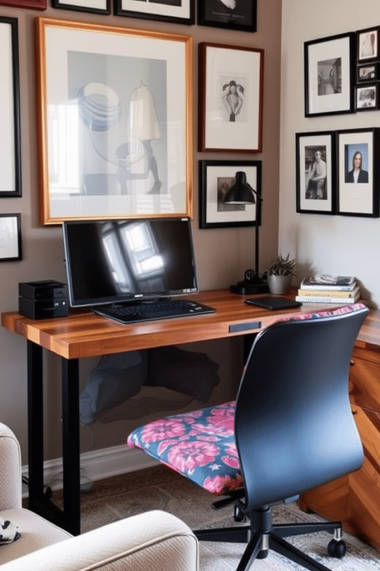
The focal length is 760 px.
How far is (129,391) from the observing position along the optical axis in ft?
10.9

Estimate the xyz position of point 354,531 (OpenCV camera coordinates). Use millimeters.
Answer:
(592, 884, 2726)

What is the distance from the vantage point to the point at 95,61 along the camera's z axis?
310cm

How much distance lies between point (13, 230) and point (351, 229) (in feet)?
4.70

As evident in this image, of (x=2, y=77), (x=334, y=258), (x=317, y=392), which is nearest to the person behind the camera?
(x=317, y=392)

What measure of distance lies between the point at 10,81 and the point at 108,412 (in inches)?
55.9

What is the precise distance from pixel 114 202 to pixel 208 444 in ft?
4.17

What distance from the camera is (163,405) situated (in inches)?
136

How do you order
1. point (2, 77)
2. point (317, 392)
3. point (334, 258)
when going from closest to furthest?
point (317, 392) < point (2, 77) < point (334, 258)

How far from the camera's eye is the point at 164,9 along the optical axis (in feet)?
10.7

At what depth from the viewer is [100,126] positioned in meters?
3.14

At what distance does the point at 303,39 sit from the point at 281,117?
38 centimetres

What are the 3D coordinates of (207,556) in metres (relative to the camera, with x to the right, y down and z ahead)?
(0.06, 0.94, 2.65)

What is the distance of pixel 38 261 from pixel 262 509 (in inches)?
53.8

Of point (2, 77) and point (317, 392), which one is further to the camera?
point (2, 77)

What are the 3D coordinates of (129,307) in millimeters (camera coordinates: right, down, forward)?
(-231, 84, 2956)

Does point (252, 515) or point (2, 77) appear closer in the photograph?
point (252, 515)

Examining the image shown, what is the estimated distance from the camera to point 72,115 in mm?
3068

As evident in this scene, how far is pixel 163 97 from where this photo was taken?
3284mm

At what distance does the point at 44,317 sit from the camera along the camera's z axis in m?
2.84

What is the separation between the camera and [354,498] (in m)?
2.69

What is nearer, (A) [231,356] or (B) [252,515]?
(B) [252,515]

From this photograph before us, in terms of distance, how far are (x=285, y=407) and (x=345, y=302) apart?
3.84 feet
